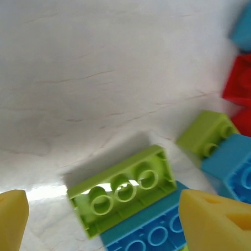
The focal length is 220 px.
Q1. To grasp the lime green brick at x=121, y=187, what opening width is needed in millimetres? Digits only.
A1. 31

Q2. How long is the lime green brick at x=121, y=187 please in millimetres? Digits only.
A2. 62

Q3. depth from camera for the lime green brick at x=121, y=187
Measure in millimetres. Digits only.
A3. 130

Q4. Distance, the blue brick at x=149, y=237 to the lime green brick at x=121, y=187 in millimetres? Digits only.
A4. 33

